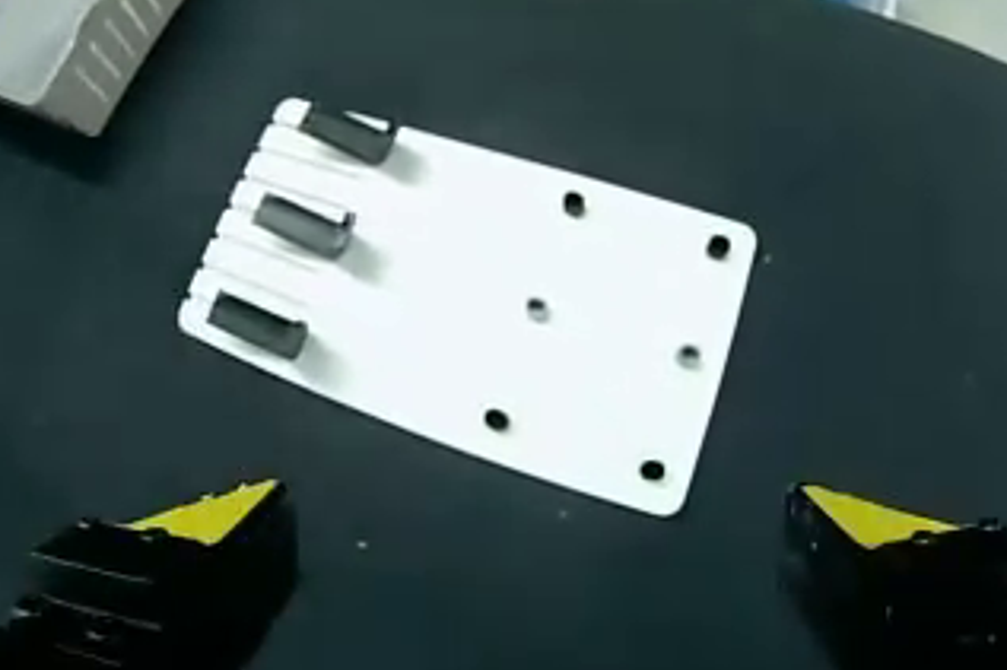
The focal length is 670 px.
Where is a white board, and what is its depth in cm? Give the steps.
Location: (532, 315)
Edges: (424, 437), (507, 156)
Apparent size = √((507 − 424)² + (437 − 156)²) = 293 px
True size ≈ 15.9 cm
Depth = focal length × true size ÷ apparent size = 670 × 15.9 ÷ 293 = 36.4 cm
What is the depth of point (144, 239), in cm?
38.4
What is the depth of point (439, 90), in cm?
40.4
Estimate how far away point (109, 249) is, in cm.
38.3
